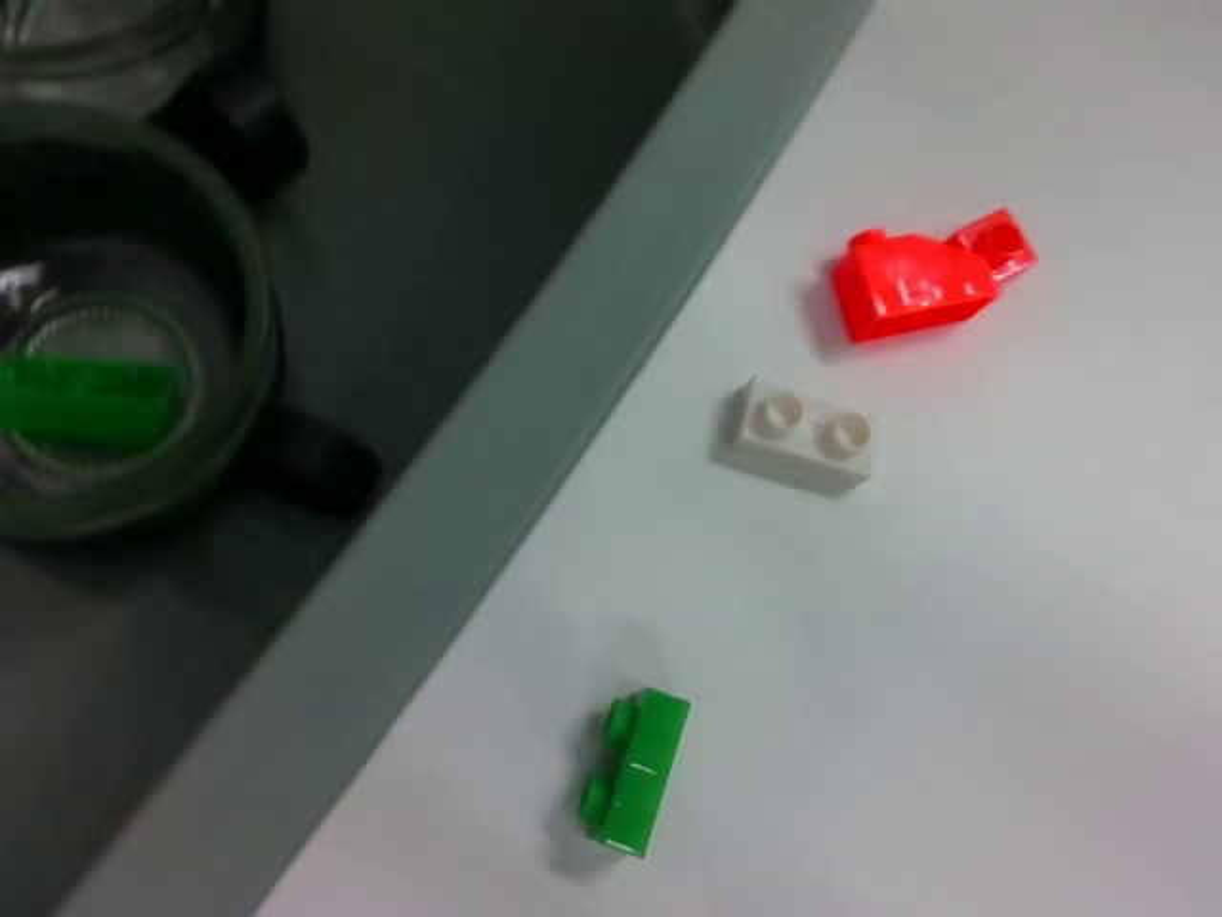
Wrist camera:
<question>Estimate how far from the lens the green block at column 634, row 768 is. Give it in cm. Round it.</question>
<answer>23 cm</answer>
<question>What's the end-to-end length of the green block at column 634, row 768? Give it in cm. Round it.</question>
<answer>3 cm</answer>
